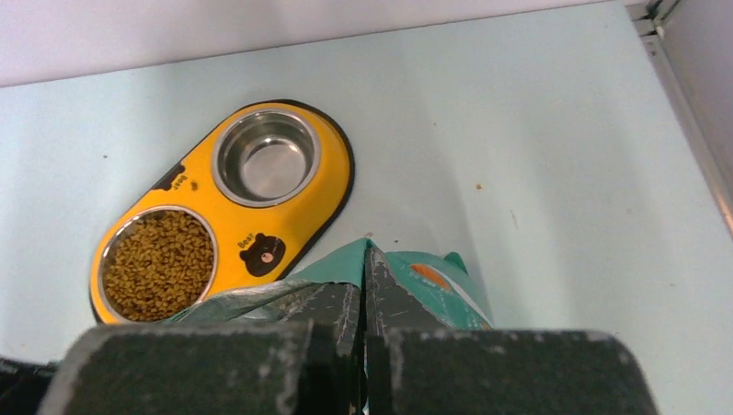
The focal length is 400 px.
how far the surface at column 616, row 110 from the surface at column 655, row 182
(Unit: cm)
About 10.8 centimeters, straight-line.
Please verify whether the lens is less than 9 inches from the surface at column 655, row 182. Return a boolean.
false
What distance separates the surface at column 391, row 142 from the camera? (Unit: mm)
About 530 millimeters from the camera.
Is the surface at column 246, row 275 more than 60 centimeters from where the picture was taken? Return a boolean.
false
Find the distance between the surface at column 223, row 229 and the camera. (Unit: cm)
45.0 centimeters from the camera.
